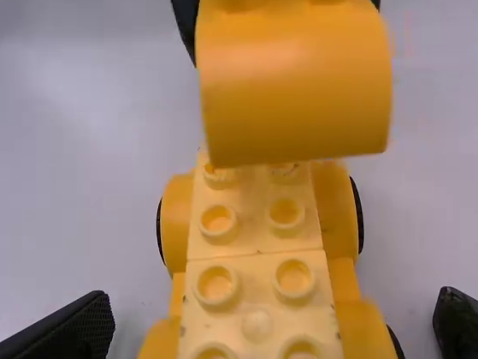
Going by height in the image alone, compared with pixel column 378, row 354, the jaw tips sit higher.
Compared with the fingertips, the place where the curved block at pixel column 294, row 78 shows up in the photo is higher.
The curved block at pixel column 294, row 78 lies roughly 0.067 m from the fingertips.
